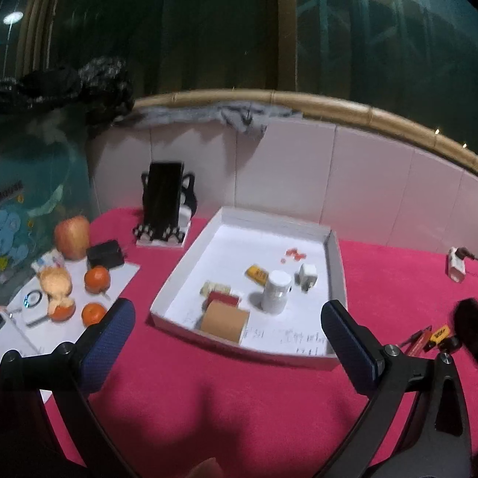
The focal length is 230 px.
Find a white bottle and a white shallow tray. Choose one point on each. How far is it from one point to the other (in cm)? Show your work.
White bottle: at (276, 290), depth ≈ 28.7 cm
White shallow tray: at (238, 242), depth ≈ 46.0 cm
Difference in the image plane ≈ 7.4 cm
Depth difference = 46.0 − 28.7 = 17.3 cm
Total distance = √(difference in the image plane² + depth difference²) = √(7.4² + 17.3²) = 18.8 cm
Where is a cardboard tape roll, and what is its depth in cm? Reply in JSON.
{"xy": [225, 320], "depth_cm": 24.9}
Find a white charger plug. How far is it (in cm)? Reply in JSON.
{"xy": [307, 275], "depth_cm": 34.6}
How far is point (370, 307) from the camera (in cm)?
31.6
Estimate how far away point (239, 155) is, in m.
0.442
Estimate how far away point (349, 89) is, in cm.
46.3
